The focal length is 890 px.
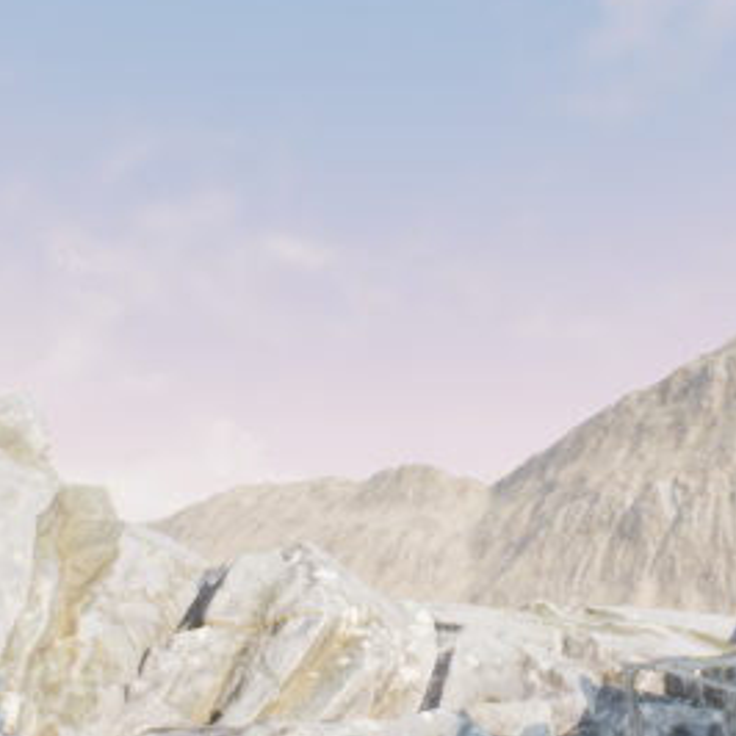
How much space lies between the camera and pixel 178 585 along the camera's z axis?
28421 millimetres

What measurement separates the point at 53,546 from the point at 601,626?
23.9m

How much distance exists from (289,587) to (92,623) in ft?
17.4

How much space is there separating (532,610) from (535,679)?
14.0m

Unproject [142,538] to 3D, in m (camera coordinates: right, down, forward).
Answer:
(-6.78, 5.47, 28.82)

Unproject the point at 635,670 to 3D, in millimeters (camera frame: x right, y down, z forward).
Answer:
(6934, 7897, 21680)

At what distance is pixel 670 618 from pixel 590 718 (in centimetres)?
1592

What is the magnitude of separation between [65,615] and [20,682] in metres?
3.13

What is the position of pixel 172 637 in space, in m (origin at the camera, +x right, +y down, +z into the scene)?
(-5.10, 7.48, 24.89)

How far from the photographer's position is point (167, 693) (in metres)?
23.2

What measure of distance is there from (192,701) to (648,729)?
12.5 meters

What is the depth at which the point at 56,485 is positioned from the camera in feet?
90.5

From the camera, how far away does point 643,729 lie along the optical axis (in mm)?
23958

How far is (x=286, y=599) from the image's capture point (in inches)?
1023

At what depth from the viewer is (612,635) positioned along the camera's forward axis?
38068 mm

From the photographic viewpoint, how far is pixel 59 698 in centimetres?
2218

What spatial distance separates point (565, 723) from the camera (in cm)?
2525

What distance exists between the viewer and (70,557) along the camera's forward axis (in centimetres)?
2725
